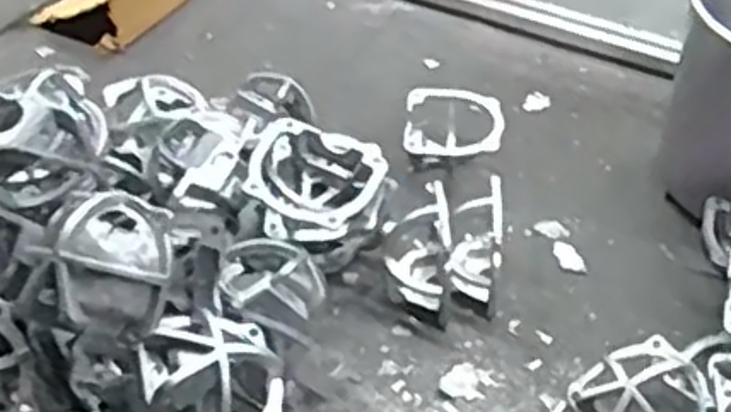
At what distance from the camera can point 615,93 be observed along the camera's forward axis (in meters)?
0.907

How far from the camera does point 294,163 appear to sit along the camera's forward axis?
0.695 m

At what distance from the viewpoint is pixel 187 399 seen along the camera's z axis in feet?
1.786

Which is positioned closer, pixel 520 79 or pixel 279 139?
pixel 279 139

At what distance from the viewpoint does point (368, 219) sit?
66.1 centimetres

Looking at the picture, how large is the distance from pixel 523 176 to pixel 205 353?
36.8 cm

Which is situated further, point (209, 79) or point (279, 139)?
point (209, 79)

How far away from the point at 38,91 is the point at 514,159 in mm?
381

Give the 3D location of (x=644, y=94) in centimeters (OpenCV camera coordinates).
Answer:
(27.2, -10.8, 90.1)

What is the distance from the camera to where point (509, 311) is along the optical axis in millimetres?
674

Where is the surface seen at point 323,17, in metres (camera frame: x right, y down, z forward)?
(-0.040, -0.191, 0.979)

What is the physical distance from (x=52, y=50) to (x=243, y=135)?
13.20 inches

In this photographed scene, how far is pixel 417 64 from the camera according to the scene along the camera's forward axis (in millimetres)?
922

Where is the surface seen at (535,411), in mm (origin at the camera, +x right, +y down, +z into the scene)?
(112, 134, 614)

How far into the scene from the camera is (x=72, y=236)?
0.520 metres

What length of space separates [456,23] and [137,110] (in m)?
0.368

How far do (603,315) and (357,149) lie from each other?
213mm

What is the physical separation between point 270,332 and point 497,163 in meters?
0.306

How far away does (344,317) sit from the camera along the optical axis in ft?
2.202

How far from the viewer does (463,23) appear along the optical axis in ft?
3.211
